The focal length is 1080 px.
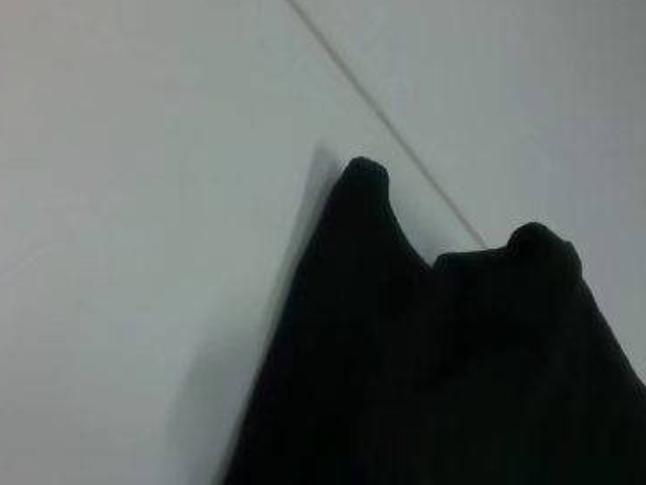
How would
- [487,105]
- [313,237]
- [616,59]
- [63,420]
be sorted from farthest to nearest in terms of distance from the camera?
[616,59] > [487,105] > [313,237] > [63,420]

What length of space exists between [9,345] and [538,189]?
0.911ft

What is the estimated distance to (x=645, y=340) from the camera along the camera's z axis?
17.79 inches

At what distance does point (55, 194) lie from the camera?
20.6cm

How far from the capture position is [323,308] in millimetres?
255

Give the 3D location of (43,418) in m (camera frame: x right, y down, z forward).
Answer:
(-0.048, 0.030, 0.181)

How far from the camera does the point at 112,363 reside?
0.200 m

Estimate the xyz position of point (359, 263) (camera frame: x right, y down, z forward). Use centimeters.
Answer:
(0.9, 0.5, 27.1)

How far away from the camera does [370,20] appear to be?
35.7 centimetres

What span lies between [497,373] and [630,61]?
0.412m

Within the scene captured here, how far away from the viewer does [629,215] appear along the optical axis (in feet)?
1.653

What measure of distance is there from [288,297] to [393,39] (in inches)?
5.59

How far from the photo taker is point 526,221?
399 millimetres

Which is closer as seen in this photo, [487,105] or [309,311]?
[309,311]

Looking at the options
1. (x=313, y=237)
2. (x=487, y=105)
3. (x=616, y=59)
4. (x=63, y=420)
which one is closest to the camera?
(x=63, y=420)

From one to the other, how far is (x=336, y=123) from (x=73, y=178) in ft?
0.374

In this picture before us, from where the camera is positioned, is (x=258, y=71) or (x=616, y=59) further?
(x=616, y=59)

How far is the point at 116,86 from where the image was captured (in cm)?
23.6

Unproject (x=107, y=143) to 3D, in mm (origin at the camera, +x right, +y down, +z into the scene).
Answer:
(-45, -21, 225)

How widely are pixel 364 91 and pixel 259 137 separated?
0.068m

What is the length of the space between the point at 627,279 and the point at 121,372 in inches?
12.25

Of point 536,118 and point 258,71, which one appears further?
point 536,118

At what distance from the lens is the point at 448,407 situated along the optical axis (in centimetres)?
24.6
